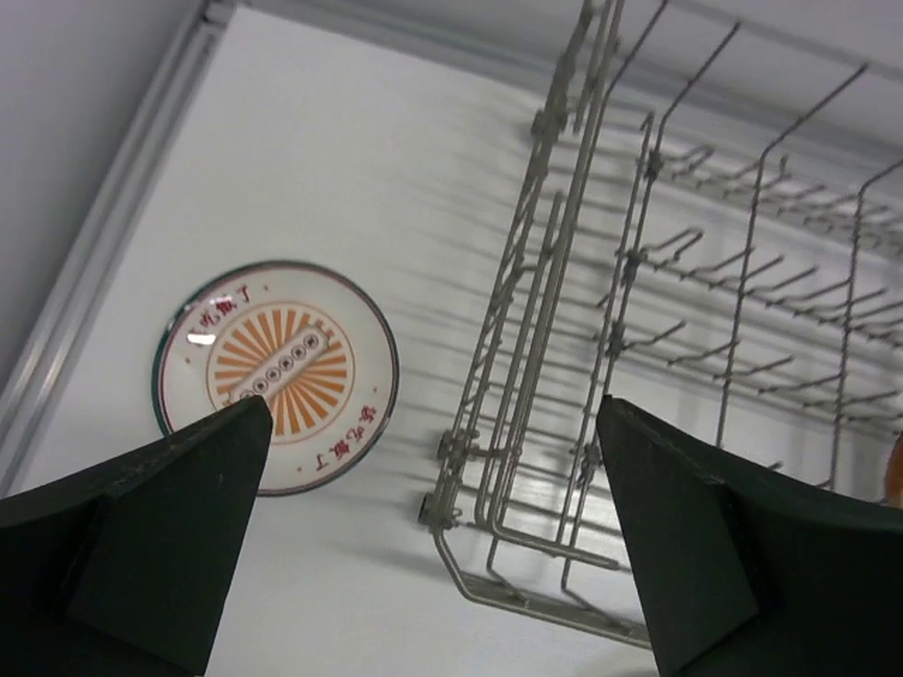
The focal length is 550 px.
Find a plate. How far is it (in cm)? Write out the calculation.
Pixel: (287, 332)
Endpoints: (182, 308), (379, 434)
Span in the image = √((379 − 182)² + (434 − 308)²) = 234 px
Actual span ≈ 19.5 cm
Depth = focal length × actual span / span in the image = 550 × 19.5 / 234 = 45.8 cm
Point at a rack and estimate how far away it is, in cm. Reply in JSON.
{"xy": [613, 296], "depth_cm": 49.5}
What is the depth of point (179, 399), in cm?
44.6
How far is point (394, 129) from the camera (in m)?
0.55
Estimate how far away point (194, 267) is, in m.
0.49
